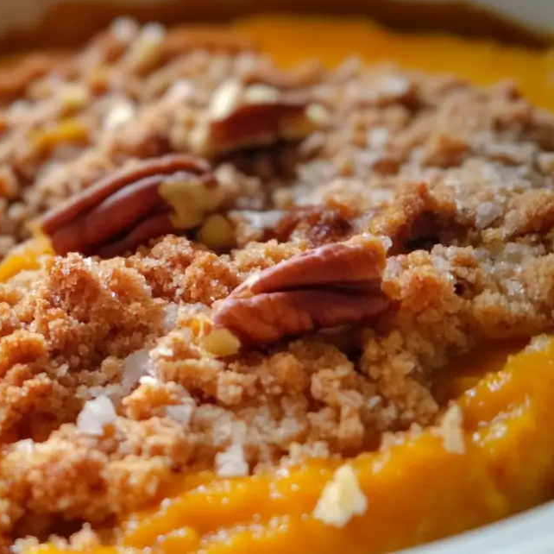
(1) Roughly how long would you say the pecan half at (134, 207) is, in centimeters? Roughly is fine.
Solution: 3
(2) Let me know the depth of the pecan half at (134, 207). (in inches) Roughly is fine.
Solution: 9
